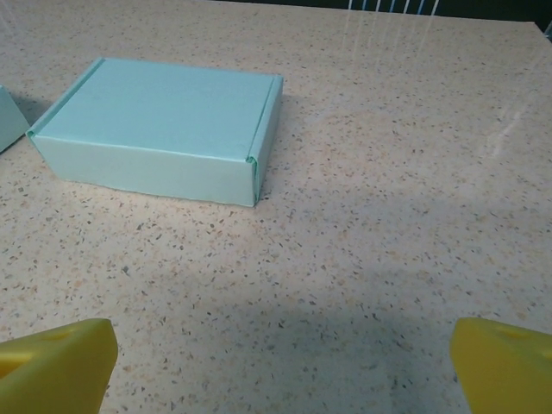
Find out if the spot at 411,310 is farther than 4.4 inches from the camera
yes

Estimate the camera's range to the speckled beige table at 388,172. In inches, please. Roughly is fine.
It's roughly 10 inches from the lens.

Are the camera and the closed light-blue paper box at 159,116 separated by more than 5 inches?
yes

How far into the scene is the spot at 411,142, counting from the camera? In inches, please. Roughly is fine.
Its depth is about 11 inches.

